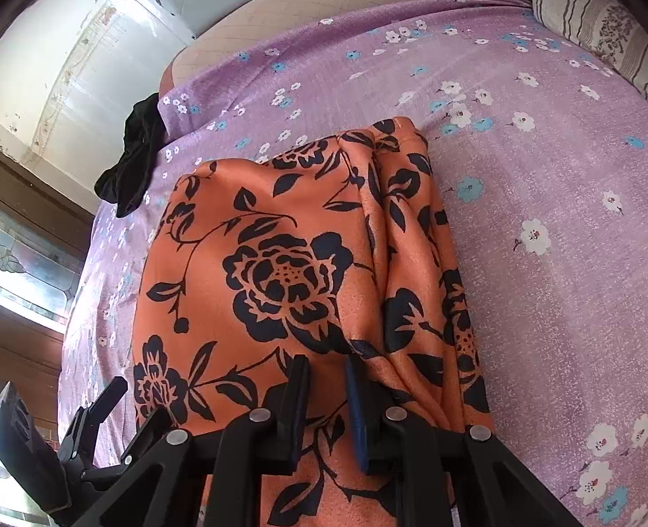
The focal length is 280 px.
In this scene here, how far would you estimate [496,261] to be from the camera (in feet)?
0.434

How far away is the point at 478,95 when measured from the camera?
0.639ft

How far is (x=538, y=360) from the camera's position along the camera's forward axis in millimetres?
96

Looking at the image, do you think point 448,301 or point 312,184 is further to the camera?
point 312,184

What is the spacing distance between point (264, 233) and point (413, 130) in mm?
119

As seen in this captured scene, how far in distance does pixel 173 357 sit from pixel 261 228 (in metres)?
0.095

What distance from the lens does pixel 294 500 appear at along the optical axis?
89mm

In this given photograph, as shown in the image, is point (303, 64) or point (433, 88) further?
point (303, 64)

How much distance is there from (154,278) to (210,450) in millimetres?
145

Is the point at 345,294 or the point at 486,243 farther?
the point at 486,243

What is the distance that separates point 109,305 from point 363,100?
0.502 meters

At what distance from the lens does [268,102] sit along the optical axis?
15.25 inches

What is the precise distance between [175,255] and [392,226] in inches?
5.63

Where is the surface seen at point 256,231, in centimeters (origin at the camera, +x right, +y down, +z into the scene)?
(-4.1, -2.0, 16.2)

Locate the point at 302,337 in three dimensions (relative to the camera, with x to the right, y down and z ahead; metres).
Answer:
(-0.010, 0.034, 0.122)

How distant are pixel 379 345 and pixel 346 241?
0.051 metres

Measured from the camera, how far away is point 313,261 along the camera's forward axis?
0.139m

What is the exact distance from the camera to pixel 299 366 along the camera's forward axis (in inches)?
4.18

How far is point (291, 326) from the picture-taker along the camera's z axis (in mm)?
126

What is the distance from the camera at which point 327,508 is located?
82 millimetres

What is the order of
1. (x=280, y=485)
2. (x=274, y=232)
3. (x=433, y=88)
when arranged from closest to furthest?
(x=280, y=485) < (x=274, y=232) < (x=433, y=88)

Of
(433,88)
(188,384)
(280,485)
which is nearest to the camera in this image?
(280,485)

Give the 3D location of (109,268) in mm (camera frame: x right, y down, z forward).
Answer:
(-462, -2, 458)
